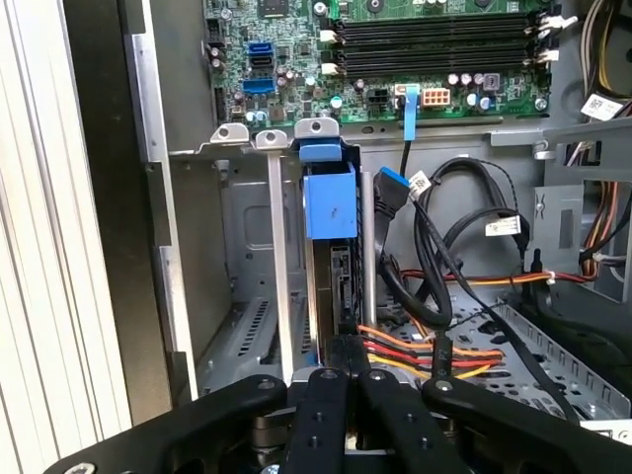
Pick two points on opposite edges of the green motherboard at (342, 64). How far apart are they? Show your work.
Physical size ≈ 22.5 cm
Opposite edges: (209, 64), (526, 64)
Size in pixels = 526 − 209 = 317 px
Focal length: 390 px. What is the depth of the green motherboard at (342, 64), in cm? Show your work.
Distance from the camera = focal length × physical size ÷ size in pixels = 390 × 22.5 ÷ 317 = 27.7 cm
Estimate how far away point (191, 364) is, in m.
0.164
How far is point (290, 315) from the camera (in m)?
0.176
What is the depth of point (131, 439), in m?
0.086
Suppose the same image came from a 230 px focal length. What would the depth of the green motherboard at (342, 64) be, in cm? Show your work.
Distance from the camera = focal length × physical size ÷ size in pixels = 230 × 22.5 ÷ 317 = 16.3 cm
